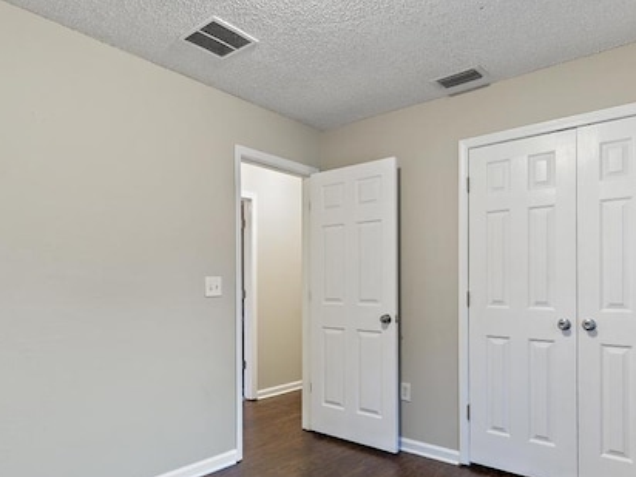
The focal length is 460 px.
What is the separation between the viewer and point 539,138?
282cm

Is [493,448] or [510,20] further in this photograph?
[493,448]

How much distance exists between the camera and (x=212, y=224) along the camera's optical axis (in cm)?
294

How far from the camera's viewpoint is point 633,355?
2438 mm

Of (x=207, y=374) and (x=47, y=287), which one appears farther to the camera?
(x=207, y=374)

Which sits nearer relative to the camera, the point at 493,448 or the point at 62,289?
the point at 62,289

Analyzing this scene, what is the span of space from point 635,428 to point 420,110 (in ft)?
7.54

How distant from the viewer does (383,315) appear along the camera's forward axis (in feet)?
10.7

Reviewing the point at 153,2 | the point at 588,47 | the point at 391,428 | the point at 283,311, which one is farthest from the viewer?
the point at 283,311

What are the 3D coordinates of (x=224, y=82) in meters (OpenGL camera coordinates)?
(-0.59, 0.98, -2.97)

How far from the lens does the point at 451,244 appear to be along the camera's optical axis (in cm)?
313

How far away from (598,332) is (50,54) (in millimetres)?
3173

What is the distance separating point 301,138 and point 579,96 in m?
1.90

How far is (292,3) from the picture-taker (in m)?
2.16

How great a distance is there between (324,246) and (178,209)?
126 cm

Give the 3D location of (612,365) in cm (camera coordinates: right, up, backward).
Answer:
(157, -68, -250)

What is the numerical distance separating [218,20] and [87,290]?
4.86ft

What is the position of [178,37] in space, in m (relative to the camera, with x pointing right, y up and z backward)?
(-0.73, 1.03, -2.44)

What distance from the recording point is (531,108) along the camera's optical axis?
9.43 feet

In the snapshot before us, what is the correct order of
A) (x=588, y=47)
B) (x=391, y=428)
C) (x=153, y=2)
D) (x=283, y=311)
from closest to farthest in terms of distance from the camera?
(x=153, y=2) → (x=588, y=47) → (x=391, y=428) → (x=283, y=311)

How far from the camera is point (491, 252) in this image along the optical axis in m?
2.95

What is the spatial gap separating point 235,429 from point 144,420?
0.68 metres

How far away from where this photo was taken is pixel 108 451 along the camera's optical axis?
233cm
